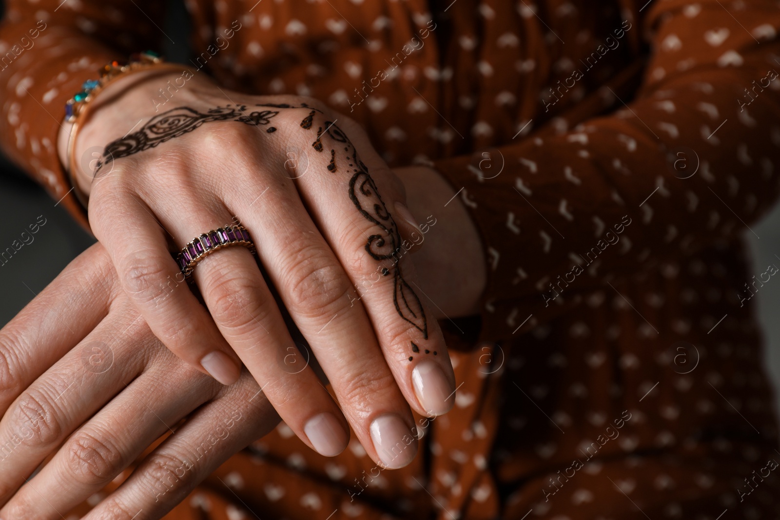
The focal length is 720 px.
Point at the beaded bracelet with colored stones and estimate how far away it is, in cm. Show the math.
Position in the image: (93, 91)
Opposite edges: (65, 164), (146, 50)
Size in the image = sqrt((146 - 65)**2 + (164 - 50)**2) = 140 px
True size ~ 5.3 cm
Depth = focal length * true size / size in the image = 720 * 5.3 / 140 = 27.3 cm
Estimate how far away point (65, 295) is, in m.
0.230
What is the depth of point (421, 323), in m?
0.211
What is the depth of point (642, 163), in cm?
26.4
